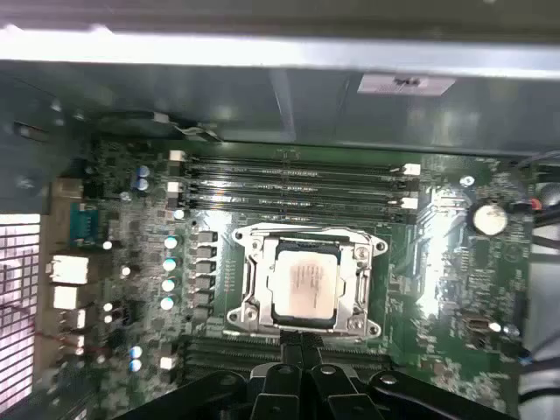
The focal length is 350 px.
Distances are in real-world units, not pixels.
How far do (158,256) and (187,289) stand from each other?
0.02 m

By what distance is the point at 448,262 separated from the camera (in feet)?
0.55

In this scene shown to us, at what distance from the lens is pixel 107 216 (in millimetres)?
192

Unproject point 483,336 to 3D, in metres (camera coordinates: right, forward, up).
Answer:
(0.098, 0.165, -0.059)

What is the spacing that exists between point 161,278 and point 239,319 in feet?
0.16

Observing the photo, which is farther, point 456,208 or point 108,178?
point 108,178

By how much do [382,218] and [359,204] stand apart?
0.046 feet

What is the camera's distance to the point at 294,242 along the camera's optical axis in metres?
0.18

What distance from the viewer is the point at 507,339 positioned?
165mm

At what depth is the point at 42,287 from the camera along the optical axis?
180 mm

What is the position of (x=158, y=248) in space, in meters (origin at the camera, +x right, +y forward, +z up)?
(-0.066, 0.189, -0.018)

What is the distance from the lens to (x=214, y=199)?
18.6 cm

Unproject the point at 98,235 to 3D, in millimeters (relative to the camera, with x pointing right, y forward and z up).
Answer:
(-101, 191, -12)

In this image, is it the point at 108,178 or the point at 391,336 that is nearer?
the point at 391,336

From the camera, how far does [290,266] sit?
177 mm

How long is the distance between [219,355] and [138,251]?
0.07 metres

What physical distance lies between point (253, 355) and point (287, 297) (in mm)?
41

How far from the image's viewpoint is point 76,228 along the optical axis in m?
0.19

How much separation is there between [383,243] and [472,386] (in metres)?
0.08

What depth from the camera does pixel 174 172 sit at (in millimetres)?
187
